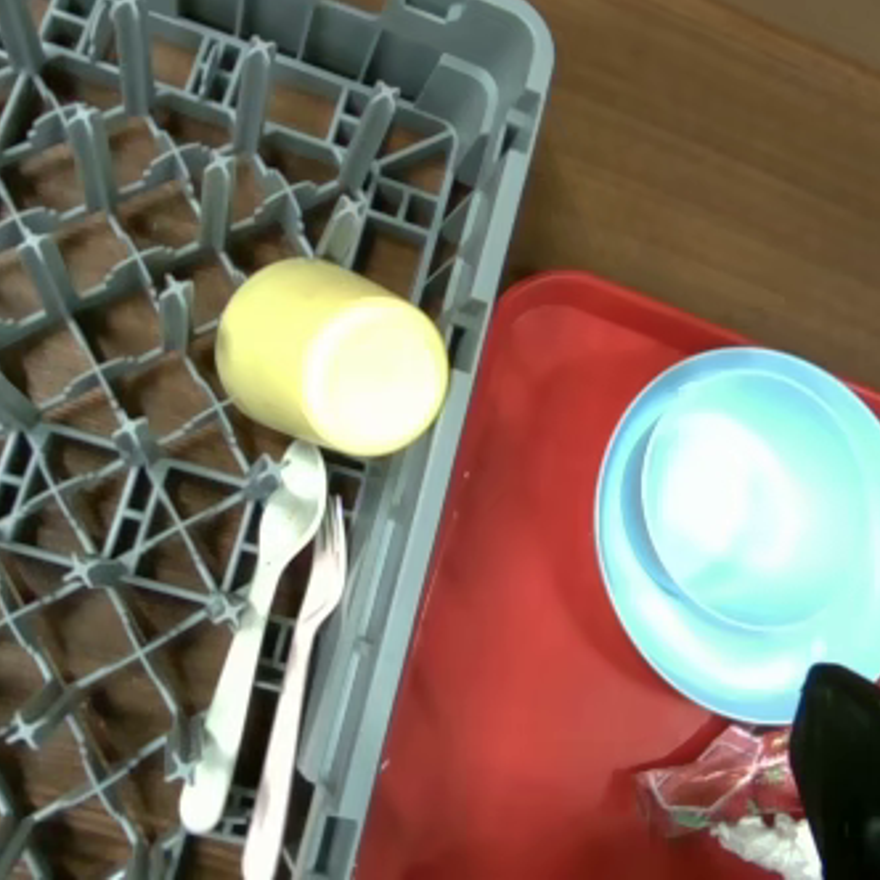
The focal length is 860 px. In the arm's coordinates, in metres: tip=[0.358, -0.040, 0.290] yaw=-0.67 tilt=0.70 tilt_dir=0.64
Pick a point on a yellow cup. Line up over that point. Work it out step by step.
Yellow cup: at (332, 351)
Where the gripper would land: (237, 621)
Offset right in the image ≈ 0.022 m
Offset up in the image ≈ 0.091 m
Image right, in the arm's axes = (cos(yaw), sin(yaw)) = (cos(-0.67), sin(-0.67)) = (0.784, -0.621)
Image up, in the arm's axes = (-sin(yaw), cos(yaw)) = (0.621, 0.784)
Move = offset right × image right + offset up × image up = 0.022 × (0.784, -0.621) + 0.091 × (0.621, 0.784) = (0.074, 0.058) m
Target = tip + move = (0.358, -0.040) + (0.074, 0.058) = (0.432, 0.018) m
Distance to move = √(0.074² + 0.058²) = 0.094 m
Lined up to begin with (within 0.02 m)? 0.094 ≥ 0.02, so no
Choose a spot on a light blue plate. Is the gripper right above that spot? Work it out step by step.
Light blue plate: at (732, 666)
Where the gripper would land: (237, 621)
Offset right in the image ≈ 0.237 m
Offset up in the image ≈ -0.021 m
Image right, in the arm's axes = (cos(yaw), sin(yaw)) = (cos(-0.67), sin(-0.67)) = (0.784, -0.621)
Image up, in the arm's axes = (-sin(yaw), cos(yaw)) = (0.621, 0.784)
Move = offset right × image right + offset up × image up = 0.237 × (0.784, -0.621) + (-0.021) × (0.621, 0.784) = (0.173, -0.164) m
Target = tip + move = (0.358, -0.040) + (0.173, -0.164) = (0.531, -0.204) m
Distance to move = √(0.173² + (-0.164)²) = 0.238 m
Lined up (within 0.02 m)? 0.238 ≥ 0.02, so no
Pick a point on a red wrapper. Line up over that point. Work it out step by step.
Red wrapper: at (727, 788)
Where the gripper would land: (237, 621)
Offset right in the image ≈ 0.239 m
Offset up in the image ≈ -0.080 m
Image right, in the arm's axes = (cos(yaw), sin(yaw)) = (cos(-0.67), sin(-0.67)) = (0.784, -0.621)
Image up, in the arm's axes = (-sin(yaw), cos(yaw)) = (0.621, 0.784)
Move = offset right × image right + offset up × image up = 0.239 × (0.784, -0.621) + (-0.080) × (0.621, 0.784) = (0.138, -0.211) m
Target = tip + move = (0.358, -0.040) + (0.138, -0.211) = (0.496, -0.251) m
Distance to move = √(0.138² + (-0.211)²) = 0.252 m
Lined up to begin with (within 0.02 m)? 0.252 ≥ 0.02, so no
